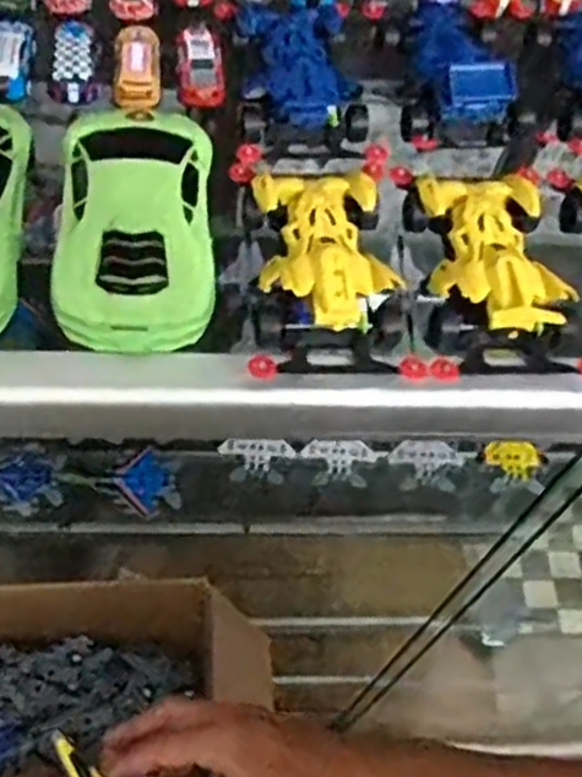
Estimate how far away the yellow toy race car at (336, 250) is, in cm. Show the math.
Opposite edges: (329, 175), (329, 330)
Real size ≈ 8.0 cm
Size in the image = 330 - 175 = 155 px
Focal length ≈ 840 px
Distance = focal length * real size / size in the image = 840 * 8.0 / 155 = 43.4 cm
